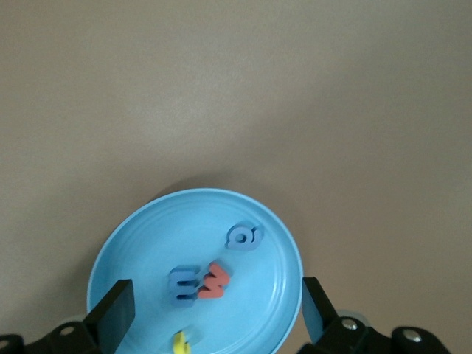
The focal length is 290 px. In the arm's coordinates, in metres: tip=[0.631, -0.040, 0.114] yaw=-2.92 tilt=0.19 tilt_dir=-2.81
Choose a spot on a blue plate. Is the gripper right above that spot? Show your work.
Blue plate: pixel (179, 230)
Going straight down, the gripper lands at: (202, 228)
Error right in the picture ~ -0.022 m
Error up in the picture ~ 0.000 m
Picture right, in the arm's axes = (cos(yaw), sin(yaw)) = (cos(-2.92), sin(-2.92)) = (-0.976, -0.220)
Picture up, in the arm's axes = (-sin(yaw), cos(yaw)) = (0.220, -0.976)
Move = error right * picture right + error up * picture up = -0.022 * (-0.976, -0.220) + 0.000 * (0.220, -0.976) = (0.021, 0.005) m
Goal = tip + move = (0.631, -0.040) + (0.021, 0.005) = (0.652, -0.035) m
Distance to move = sqrt(0.021**2 + 0.005**2) = 0.022 m
Lined up (within 0.02 m)? 0.022 >= 0.02, so no
